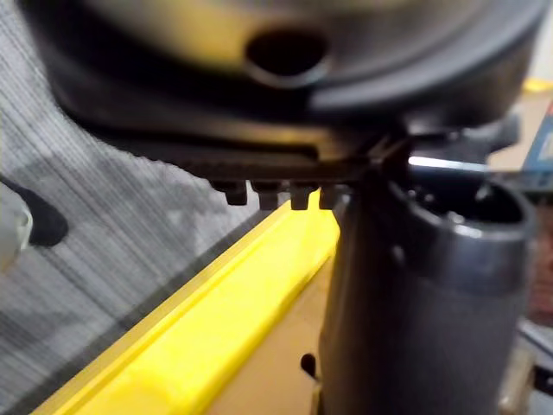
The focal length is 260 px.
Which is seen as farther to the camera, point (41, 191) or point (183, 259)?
point (183, 259)

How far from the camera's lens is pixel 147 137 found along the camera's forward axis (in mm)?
50

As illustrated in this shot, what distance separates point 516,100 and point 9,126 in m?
0.662

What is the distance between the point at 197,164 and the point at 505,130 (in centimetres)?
6.9

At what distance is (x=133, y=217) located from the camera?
0.571 m

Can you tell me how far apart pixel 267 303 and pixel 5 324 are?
1.640 feet

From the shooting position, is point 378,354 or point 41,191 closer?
point 378,354

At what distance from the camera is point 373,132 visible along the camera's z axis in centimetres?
5.0

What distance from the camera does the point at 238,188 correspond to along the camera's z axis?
106 millimetres

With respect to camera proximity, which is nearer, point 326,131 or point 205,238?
point 326,131

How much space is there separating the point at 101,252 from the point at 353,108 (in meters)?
0.654

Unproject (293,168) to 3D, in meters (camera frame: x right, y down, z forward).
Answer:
(0.001, -0.013, 0.064)

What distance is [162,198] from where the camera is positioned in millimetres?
597

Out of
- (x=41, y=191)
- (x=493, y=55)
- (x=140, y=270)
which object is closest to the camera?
(x=493, y=55)

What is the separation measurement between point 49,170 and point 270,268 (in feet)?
1.493

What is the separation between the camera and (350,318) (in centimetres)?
6.5

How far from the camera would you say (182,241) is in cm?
64.7

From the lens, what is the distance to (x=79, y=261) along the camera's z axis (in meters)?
0.529

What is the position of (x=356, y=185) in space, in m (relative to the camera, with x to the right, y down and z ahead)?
(0.018, -0.010, 0.069)

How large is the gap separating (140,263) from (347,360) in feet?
2.112

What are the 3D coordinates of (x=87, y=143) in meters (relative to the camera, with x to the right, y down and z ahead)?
(-0.389, -0.153, 0.499)

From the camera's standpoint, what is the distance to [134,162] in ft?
1.805

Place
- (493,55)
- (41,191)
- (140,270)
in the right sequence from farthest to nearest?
(140,270)
(41,191)
(493,55)
